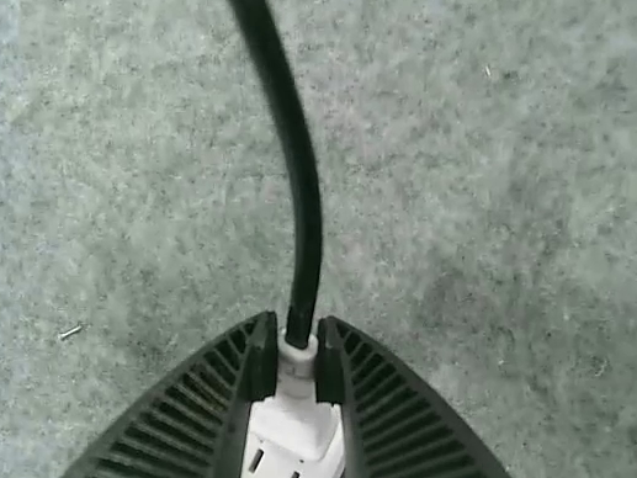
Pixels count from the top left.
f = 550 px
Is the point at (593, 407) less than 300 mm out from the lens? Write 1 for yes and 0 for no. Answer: 1
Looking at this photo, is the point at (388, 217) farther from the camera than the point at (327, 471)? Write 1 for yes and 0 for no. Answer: 1
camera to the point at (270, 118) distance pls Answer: The picture puts the point at (270, 118) at a depth of 205 mm.
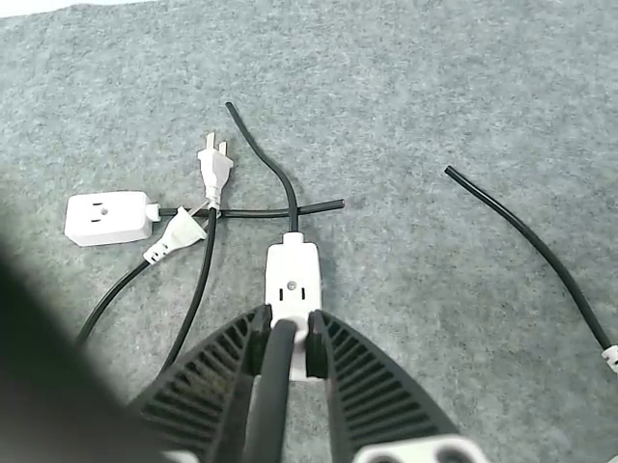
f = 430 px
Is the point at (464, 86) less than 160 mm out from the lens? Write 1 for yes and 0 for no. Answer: 0
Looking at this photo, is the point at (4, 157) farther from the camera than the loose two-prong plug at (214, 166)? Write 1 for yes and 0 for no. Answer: 1
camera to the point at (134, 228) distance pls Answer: The picture puts the point at (134, 228) at a depth of 272 mm.
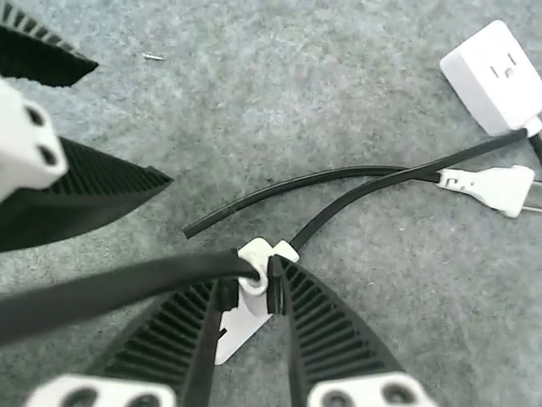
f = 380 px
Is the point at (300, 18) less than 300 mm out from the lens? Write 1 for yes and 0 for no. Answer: 1
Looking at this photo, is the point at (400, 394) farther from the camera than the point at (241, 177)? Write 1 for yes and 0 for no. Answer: 0
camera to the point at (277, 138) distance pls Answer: The picture puts the point at (277, 138) at a depth of 189 mm.
